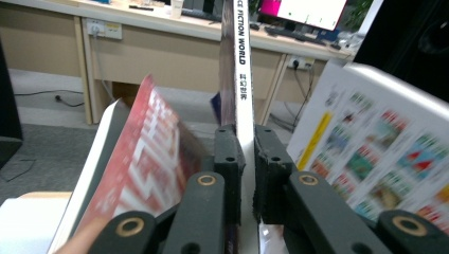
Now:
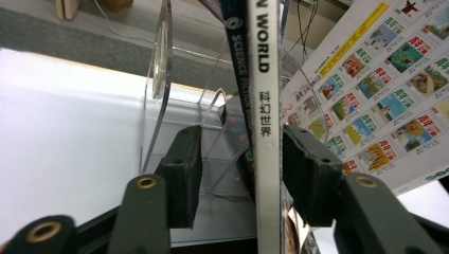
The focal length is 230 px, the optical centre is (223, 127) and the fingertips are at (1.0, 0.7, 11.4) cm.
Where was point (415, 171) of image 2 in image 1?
out of view
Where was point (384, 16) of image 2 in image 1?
[332, 124]
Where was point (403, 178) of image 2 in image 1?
out of view
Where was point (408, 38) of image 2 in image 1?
[356, 147]
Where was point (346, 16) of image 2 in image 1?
[302, 124]
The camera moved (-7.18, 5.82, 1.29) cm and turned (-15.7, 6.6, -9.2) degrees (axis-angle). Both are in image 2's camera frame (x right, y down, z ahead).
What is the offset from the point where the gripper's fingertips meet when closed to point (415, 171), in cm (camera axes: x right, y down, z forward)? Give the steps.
In image 1: out of view, so can't triangulate
Depth by eye ≈ 19.6 cm
Right of the camera ≈ 16.5 cm
Down from the camera ≈ 3.9 cm
Offset = (right, down, depth) - fingertips = (16.5, 3.9, 19.6) - (1.0, 0.7, 11.4) = (15.5, 3.2, 8.2) cm
Between the fingers? no
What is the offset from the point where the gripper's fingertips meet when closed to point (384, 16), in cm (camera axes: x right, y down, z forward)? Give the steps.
In image 1: (332, 124)
Lens distortion: small
Corrected for the turn = (332, 124) rotated by (15.7, -6.6, 9.2) degrees = (308, 77)
Parallax in x = 308 - 384 = -76 px
Pixels from centre = 308 - 223 = 85 px
Depth = (focal length * move right - pixels from centre * move ahead) / parallax = (230 * (-7.18) - 85 * 1.29) / (-76) = (-1651.4 - 109.65) / (-76) = -1761.05 / (-76) = 23.2 cm
Right of the camera ≈ 16.4 cm
Down from the camera ≈ -11.3 cm
Offset = (right, down, depth) - fingertips = (16.4, -11.3, 23.2) - (1.0, 0.7, 11.4) = (15.4, -12.0, 11.8) cm
Between the fingers? no
